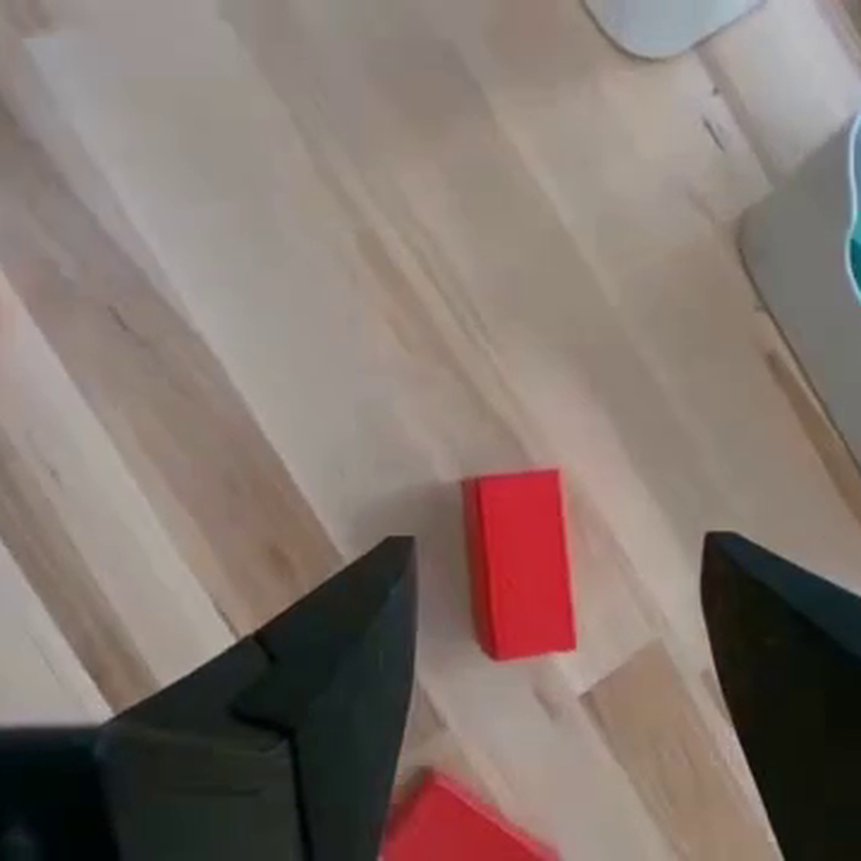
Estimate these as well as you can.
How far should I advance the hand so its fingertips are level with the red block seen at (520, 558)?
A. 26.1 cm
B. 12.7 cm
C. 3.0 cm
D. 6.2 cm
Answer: B
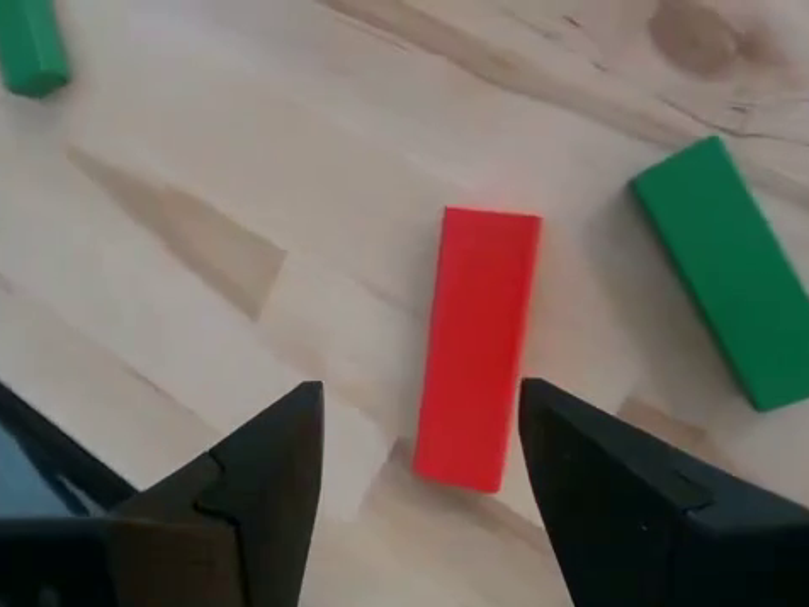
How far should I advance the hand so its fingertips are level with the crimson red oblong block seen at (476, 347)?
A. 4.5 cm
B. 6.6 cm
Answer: B
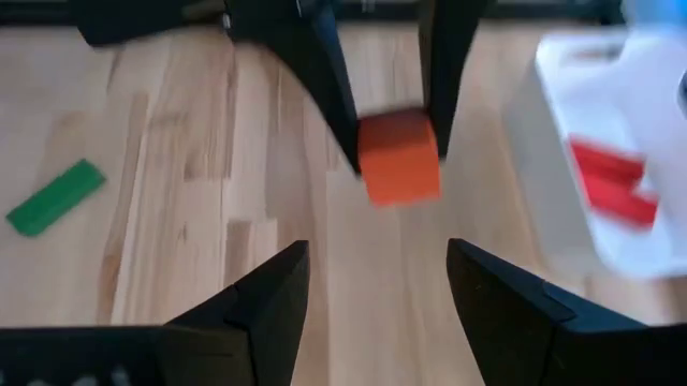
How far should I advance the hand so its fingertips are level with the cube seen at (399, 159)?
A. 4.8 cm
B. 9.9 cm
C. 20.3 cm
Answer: A
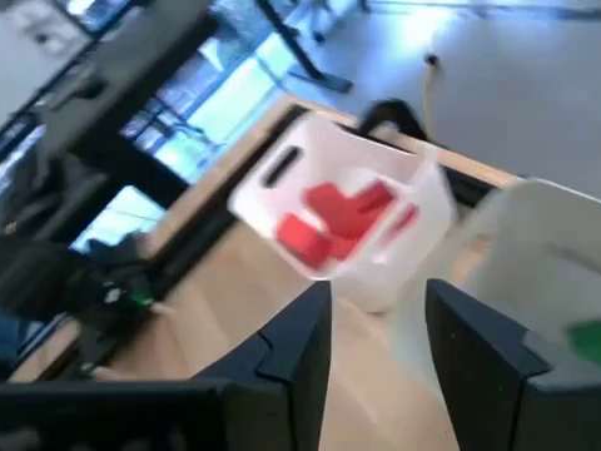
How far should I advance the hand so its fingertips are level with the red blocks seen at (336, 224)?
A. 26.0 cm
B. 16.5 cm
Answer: A
